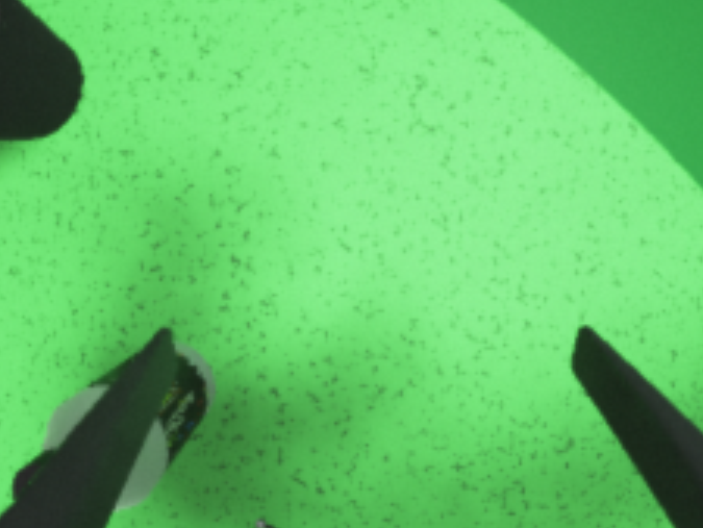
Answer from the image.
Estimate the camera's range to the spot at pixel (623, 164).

Close to 26.8 centimetres.

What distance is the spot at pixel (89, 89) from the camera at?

It's about 26.4 centimetres away.

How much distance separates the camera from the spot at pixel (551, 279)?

Looks like 27.4 centimetres.

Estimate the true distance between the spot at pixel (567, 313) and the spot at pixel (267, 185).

I get 17.2 centimetres.

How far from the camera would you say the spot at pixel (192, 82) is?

It's roughly 26.4 centimetres from the lens.

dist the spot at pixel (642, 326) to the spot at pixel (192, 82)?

They're about 28.0 centimetres apart.

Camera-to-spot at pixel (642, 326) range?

That's 27.7 centimetres.

